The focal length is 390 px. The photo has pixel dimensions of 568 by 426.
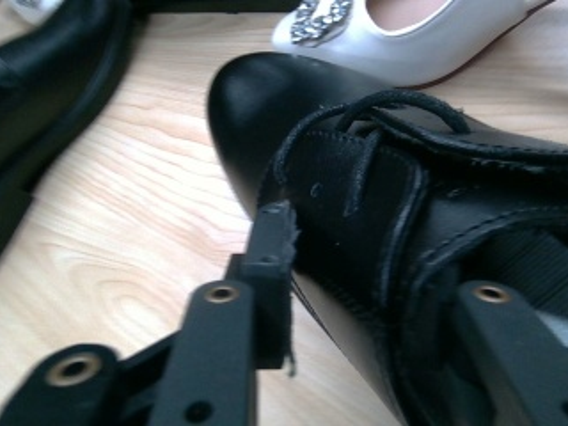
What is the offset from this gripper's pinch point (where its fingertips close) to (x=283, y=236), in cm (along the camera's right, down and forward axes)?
(-1.4, -0.1, -2.5)

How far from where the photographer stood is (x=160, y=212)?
25.3 cm

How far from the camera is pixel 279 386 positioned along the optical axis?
173mm

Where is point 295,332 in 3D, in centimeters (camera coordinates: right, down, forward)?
(0.6, 5.6, 18.0)

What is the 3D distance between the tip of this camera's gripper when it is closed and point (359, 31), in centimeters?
12.8

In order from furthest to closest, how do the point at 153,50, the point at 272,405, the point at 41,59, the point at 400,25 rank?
the point at 153,50 > the point at 41,59 > the point at 400,25 > the point at 272,405

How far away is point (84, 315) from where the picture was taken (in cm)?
24.2

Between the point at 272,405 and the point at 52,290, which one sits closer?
the point at 272,405

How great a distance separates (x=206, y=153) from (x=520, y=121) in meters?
0.182

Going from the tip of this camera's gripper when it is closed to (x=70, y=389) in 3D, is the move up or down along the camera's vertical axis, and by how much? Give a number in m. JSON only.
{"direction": "down", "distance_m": 0.018}

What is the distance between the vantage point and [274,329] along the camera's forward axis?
77 mm

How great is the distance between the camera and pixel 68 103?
315mm

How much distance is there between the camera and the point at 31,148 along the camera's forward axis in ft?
1.006

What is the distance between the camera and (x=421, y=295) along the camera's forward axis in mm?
74

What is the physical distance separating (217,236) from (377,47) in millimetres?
133

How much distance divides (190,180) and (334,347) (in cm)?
14.3

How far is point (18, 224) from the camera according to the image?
308 mm

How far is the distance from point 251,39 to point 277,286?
0.857ft

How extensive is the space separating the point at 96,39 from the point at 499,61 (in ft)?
0.996

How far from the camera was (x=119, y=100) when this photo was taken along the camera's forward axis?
0.331 meters

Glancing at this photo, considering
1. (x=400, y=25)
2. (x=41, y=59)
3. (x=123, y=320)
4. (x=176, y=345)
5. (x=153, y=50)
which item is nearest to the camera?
(x=176, y=345)

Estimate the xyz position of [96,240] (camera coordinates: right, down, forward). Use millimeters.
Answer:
(-126, 19, 267)

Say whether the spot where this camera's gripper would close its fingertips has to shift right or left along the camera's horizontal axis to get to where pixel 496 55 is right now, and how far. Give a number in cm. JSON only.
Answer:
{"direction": "right", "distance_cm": 9.8}

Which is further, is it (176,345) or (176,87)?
(176,87)

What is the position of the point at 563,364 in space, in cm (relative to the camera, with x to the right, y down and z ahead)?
(4.0, 2.2, 5.3)

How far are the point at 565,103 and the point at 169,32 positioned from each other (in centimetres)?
30.9

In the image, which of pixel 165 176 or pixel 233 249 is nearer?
pixel 233 249
